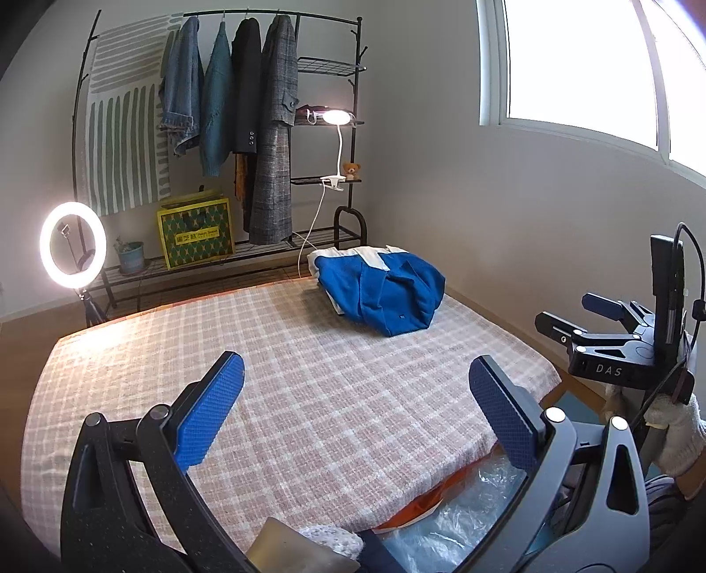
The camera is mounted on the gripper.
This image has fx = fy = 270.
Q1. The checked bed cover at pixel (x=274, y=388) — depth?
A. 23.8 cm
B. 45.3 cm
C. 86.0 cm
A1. B.

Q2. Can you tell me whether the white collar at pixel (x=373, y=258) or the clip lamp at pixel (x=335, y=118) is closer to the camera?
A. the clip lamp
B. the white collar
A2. B.

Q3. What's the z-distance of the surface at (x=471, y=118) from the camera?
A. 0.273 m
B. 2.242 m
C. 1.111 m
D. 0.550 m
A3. C.

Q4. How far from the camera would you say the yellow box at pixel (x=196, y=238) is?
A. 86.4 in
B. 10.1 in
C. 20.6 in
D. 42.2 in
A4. D.

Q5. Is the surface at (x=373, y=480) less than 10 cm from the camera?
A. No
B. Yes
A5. A.

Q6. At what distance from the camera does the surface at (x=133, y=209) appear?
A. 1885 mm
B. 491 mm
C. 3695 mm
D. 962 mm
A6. D.

